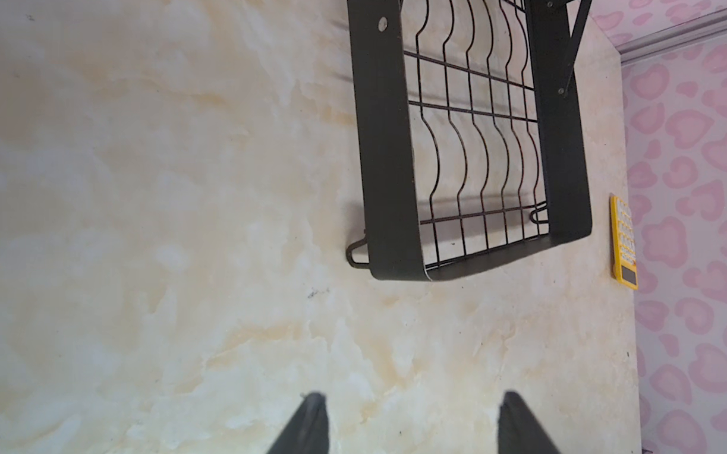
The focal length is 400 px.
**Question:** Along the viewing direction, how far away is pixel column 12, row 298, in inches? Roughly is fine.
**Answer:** 7 inches

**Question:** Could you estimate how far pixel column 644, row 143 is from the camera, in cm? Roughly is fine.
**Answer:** 74 centimetres

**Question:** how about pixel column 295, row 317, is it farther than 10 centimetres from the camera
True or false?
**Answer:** true

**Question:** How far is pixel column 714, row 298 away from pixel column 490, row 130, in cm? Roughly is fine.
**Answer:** 58 centimetres

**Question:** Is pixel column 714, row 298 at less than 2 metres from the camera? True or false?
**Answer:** true

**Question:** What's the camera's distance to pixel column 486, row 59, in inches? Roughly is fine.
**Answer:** 15 inches

